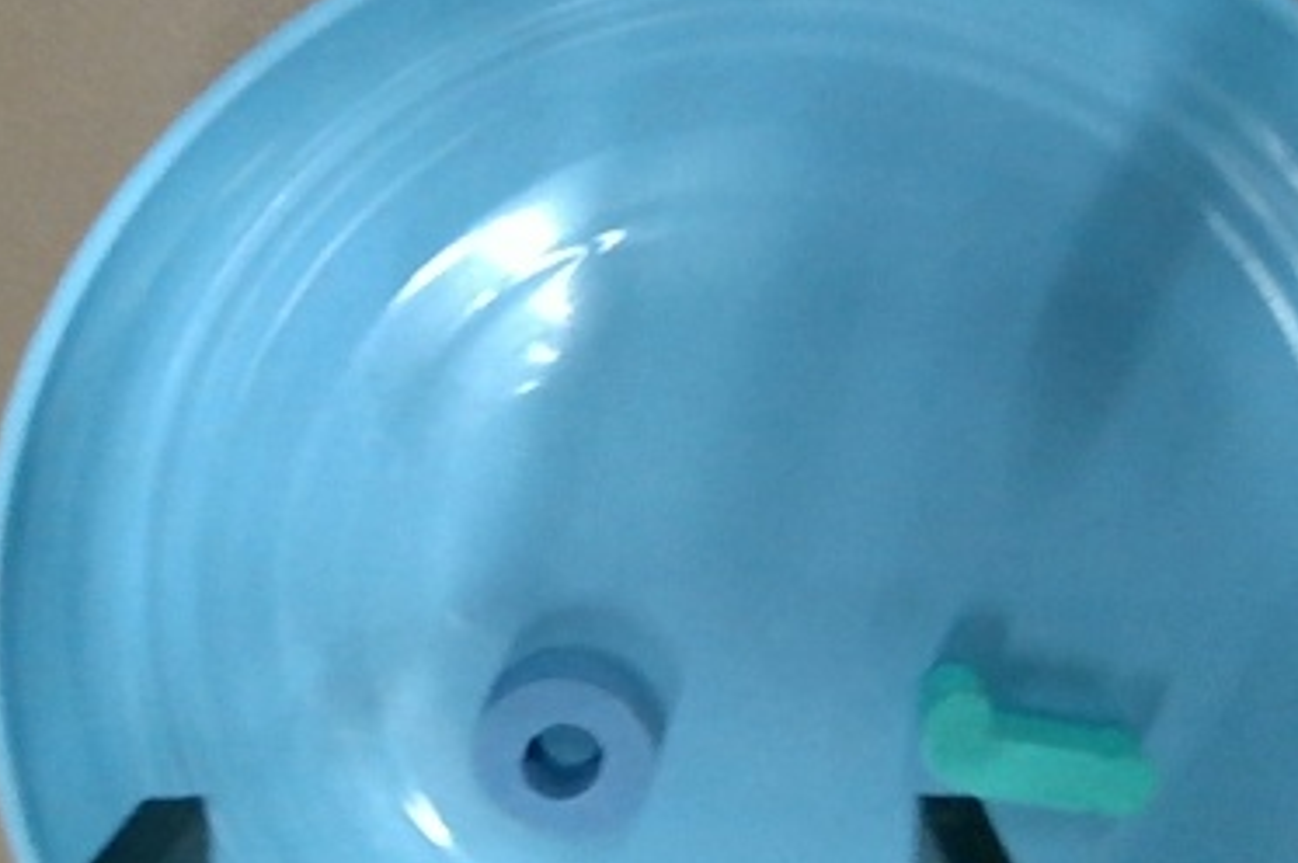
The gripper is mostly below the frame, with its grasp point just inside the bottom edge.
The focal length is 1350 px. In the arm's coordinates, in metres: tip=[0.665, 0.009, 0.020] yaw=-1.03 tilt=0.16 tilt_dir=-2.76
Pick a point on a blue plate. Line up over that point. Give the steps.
Blue plate: at (746, 294)
Where the gripper would land: (576, 762)
Offset right in the image ≈ 0.024 m
Offset up in the image ≈ 0.063 m
Image right, in the arm's axes = (cos(yaw), sin(yaw)) = (cos(-1.03), sin(-1.03)) = (0.515, -0.857)
Image up, in the arm's axes = (-sin(yaw), cos(yaw)) = (0.857, 0.515)
Move = offset right × image right + offset up × image up = 0.024 × (0.515, -0.857) + 0.063 × (0.857, 0.515) = (0.066, 0.012) m
New position = tip + move = (0.665, 0.009) + (0.066, 0.012) = (0.731, 0.021) m
Length of the move = √(0.066² + 0.012²) = 0.067 m
Already lined up (within 0.02 m)? 0.067 ≥ 0.02, so no
